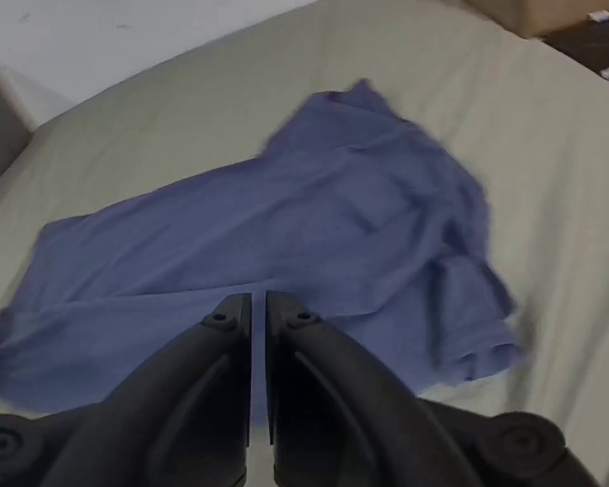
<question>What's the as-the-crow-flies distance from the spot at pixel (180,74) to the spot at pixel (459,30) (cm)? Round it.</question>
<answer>Approx. 71 cm.</answer>
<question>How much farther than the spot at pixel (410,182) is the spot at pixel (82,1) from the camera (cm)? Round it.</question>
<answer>Approx. 43 cm.</answer>
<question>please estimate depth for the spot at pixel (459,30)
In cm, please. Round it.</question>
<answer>Approx. 55 cm.</answer>
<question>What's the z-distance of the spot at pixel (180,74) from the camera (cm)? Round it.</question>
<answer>Approx. 85 cm.</answer>
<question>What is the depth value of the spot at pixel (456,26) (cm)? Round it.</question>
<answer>Approx. 56 cm.</answer>
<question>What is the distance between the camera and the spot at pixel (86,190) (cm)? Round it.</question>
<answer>Approx. 61 cm.</answer>
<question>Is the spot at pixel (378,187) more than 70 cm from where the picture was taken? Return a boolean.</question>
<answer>False</answer>
